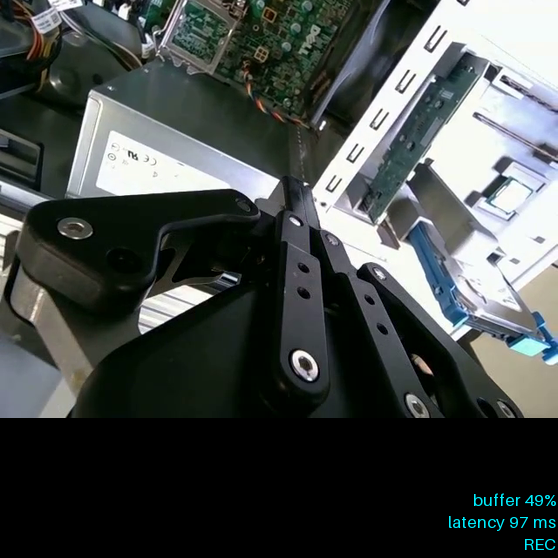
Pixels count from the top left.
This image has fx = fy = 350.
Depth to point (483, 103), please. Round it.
The depth is 33cm.

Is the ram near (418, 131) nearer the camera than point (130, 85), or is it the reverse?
I'd say point (130, 85).

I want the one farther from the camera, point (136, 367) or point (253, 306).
point (253, 306)

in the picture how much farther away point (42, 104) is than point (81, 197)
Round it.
It's 10cm farther away.

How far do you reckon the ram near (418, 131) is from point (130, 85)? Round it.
approx 24cm

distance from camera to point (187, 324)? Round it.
Approximately 7cm.

